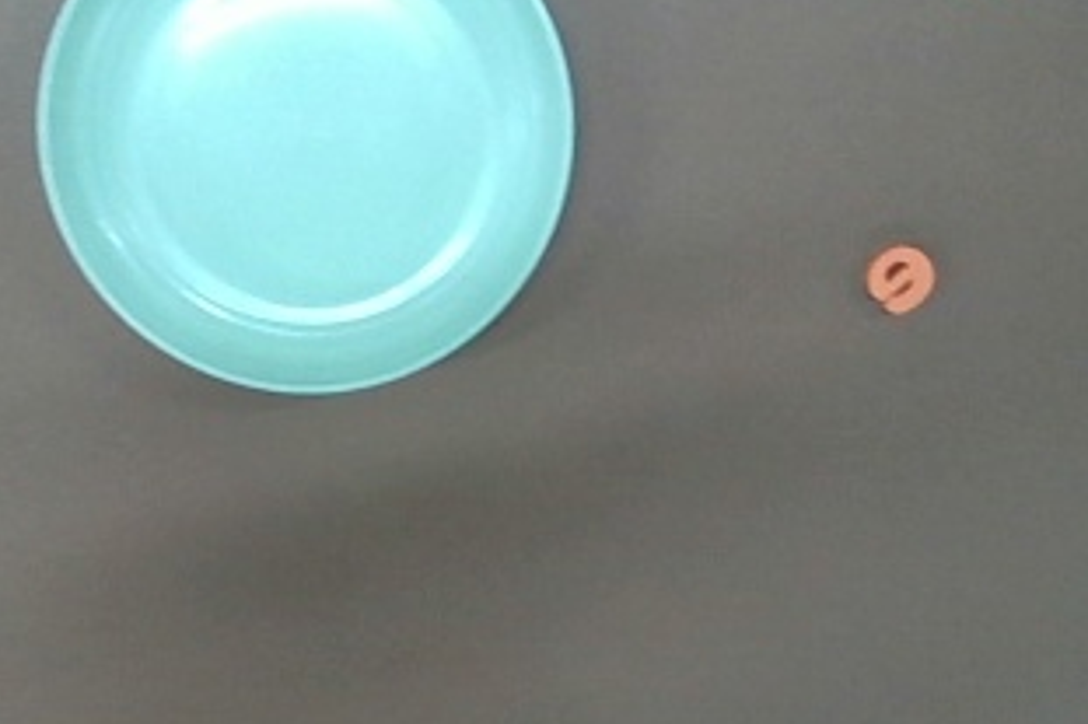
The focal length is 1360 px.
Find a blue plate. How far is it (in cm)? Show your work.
Position in the image: (306, 92)
Endpoints: (40, 124), (571, 124)
Size in pixels = 571 − 40 = 531 px
True size ≈ 19.8 cm
Distance from the camera = focal length × true size ÷ size in pixels = 1360 × 19.8 ÷ 531 = 50.7 cm
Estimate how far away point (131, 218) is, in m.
0.522
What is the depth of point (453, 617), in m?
0.567
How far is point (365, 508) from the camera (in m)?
0.557
